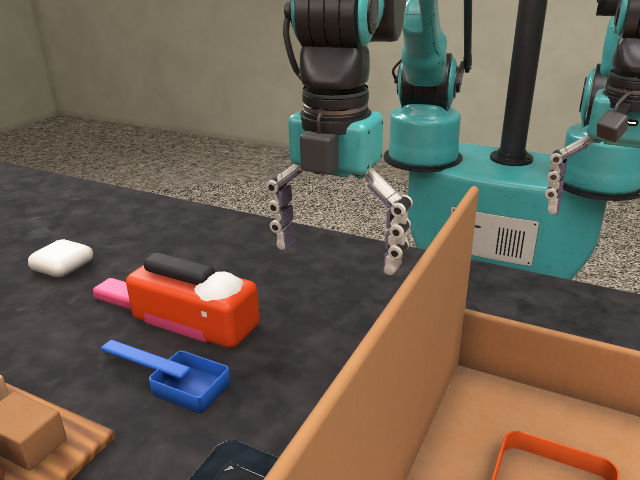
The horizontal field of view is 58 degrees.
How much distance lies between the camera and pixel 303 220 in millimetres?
3165

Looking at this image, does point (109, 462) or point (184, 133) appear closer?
point (109, 462)

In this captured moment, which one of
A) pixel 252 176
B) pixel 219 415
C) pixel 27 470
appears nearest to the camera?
pixel 27 470

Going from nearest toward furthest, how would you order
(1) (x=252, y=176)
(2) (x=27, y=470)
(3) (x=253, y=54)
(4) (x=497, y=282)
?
(2) (x=27, y=470), (4) (x=497, y=282), (1) (x=252, y=176), (3) (x=253, y=54)

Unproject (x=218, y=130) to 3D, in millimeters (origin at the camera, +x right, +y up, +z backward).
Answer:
(-781, 843, -4473)

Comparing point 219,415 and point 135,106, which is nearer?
point 219,415

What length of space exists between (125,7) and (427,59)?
3.982m

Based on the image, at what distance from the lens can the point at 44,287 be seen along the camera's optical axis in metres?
1.124

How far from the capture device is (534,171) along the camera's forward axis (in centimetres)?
118.5

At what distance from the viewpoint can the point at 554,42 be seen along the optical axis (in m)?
3.164

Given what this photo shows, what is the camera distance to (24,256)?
48.69 inches

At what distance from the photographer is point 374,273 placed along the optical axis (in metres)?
1.145

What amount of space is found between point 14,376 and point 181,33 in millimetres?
3807

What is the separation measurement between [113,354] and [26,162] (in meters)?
3.713

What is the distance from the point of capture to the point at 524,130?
3.936ft

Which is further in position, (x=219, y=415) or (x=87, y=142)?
(x=87, y=142)

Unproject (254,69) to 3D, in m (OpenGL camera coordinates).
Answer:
(-0.462, 1.202, -4.097)

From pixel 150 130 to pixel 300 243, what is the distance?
3.807 m

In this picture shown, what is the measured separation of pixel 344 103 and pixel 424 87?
676 mm

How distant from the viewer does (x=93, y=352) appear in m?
0.944

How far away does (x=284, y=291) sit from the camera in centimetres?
109.4

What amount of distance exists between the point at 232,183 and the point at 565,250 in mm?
2734

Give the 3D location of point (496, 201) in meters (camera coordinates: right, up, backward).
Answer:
(0.354, 0.077, -1.166)
